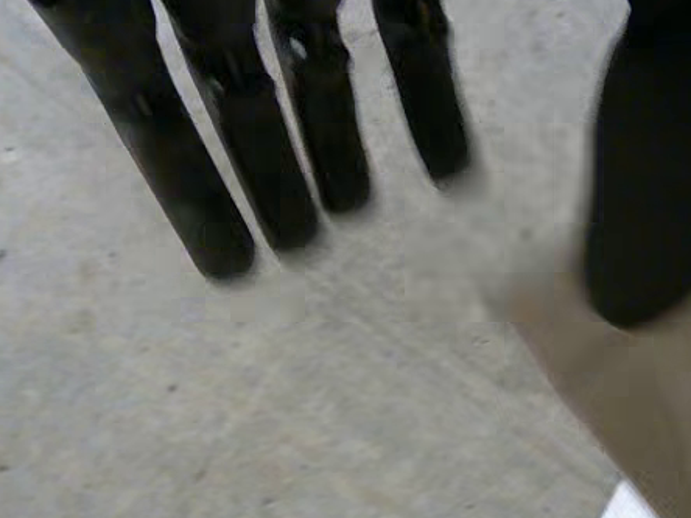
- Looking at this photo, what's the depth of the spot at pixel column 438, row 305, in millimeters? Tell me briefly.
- Around 489 mm.
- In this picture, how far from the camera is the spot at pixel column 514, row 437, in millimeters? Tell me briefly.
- Roughly 452 mm from the viewpoint.
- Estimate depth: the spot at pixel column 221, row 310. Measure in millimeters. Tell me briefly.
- 483 mm, roughly.
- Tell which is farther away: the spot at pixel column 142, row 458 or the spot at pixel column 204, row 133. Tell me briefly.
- The spot at pixel column 204, row 133 is further away.
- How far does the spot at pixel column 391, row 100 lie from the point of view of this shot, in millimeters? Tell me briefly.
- That's 556 mm.
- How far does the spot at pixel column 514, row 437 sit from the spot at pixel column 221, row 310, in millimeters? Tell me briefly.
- 247 mm or so.
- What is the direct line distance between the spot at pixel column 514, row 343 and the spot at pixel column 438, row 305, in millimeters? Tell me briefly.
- About 68 mm.
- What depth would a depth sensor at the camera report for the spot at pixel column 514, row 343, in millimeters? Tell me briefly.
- The depth is 479 mm.
